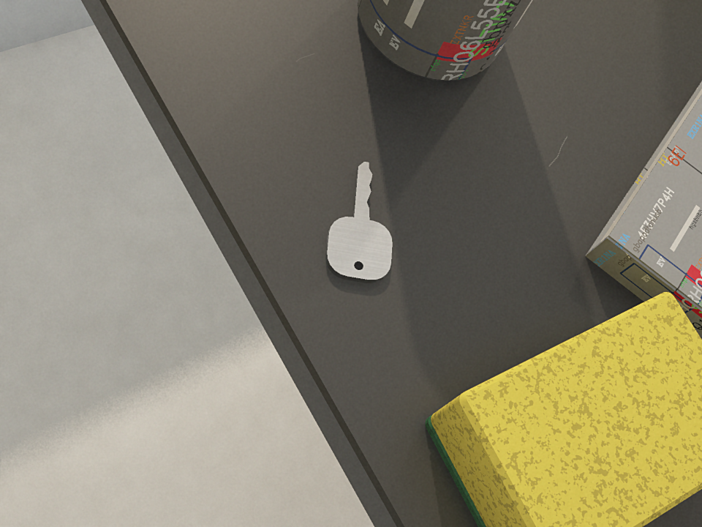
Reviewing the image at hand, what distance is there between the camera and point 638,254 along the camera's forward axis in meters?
0.351

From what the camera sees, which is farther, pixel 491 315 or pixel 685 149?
pixel 685 149

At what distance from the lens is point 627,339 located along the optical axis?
30.8 cm

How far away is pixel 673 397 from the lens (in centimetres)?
30.3

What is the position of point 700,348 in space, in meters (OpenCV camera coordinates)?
(0.134, 0.032, 0.314)

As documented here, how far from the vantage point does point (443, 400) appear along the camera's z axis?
0.325 meters

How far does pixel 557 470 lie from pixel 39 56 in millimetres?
959

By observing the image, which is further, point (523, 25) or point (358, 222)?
point (523, 25)

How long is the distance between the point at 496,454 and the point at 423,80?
0.613 ft

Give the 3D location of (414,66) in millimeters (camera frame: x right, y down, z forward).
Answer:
(29, -91, 376)

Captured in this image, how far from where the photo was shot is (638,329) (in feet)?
1.020

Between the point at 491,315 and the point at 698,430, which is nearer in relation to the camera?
the point at 698,430

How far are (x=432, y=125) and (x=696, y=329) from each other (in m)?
0.148

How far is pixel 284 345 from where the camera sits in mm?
333

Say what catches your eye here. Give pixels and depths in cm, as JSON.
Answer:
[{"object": "key", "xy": [359, 239], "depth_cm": 34.0}]

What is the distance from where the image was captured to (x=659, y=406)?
30.0cm

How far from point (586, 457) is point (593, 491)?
1.2cm

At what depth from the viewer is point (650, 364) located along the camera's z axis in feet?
1.004
